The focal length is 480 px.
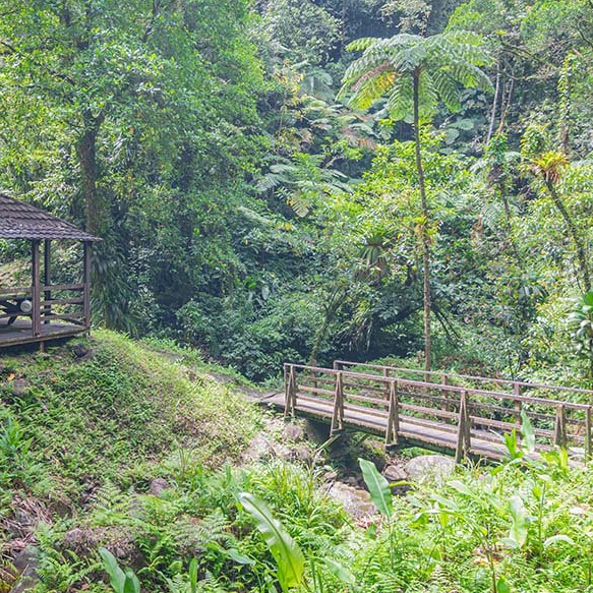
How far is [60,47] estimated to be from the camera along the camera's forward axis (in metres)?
11.0

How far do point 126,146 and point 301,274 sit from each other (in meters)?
8.25

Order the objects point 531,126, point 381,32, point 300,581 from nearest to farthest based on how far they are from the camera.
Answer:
point 300,581 < point 531,126 < point 381,32

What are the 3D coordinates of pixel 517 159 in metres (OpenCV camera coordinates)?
(7.90, -4.92, 17.31)

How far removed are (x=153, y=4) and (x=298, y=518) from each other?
12834 mm

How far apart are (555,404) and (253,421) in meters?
6.14

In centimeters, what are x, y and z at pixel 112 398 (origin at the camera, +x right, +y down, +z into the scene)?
(-333, 184, 869)

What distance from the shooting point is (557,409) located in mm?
6458

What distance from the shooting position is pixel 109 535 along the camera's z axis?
183 inches

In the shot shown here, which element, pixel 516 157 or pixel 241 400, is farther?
pixel 516 157

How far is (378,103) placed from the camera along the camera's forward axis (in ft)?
86.7

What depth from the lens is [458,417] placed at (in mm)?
7575

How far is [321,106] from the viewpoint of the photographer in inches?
862

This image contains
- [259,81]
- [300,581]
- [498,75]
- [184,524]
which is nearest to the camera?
[300,581]

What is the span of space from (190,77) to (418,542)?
38.8ft

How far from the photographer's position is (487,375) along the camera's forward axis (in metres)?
12.8

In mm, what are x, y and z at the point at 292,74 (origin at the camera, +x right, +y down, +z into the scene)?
(-180, -9709, 21182)

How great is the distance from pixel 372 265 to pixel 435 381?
150 inches

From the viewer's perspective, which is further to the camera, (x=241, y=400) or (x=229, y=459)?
(x=241, y=400)

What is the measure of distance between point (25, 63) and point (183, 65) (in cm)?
348

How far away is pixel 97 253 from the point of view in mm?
13300

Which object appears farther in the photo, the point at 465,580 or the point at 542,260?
the point at 542,260

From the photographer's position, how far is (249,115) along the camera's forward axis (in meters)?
15.3
